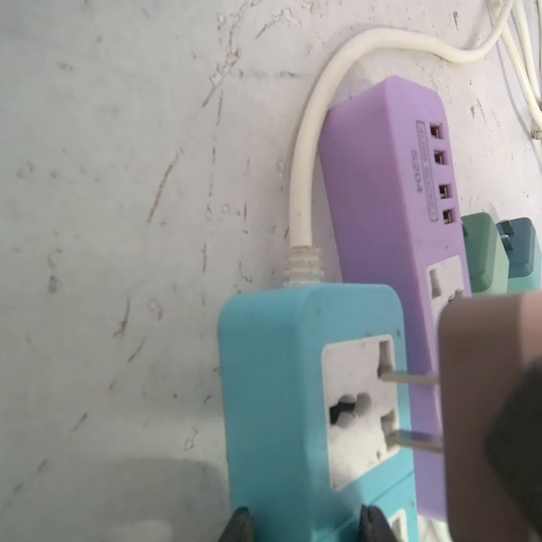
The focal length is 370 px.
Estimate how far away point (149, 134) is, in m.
0.092
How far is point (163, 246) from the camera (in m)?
0.094
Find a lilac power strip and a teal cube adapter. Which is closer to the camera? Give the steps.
Lilac power strip: at (385, 149), depth ≈ 12.3 cm
Teal cube adapter: at (308, 343), depth ≈ 8.6 cm
Comparison: 8.6 < 12.3
Closer to the camera: teal cube adapter
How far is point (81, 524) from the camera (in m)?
0.077
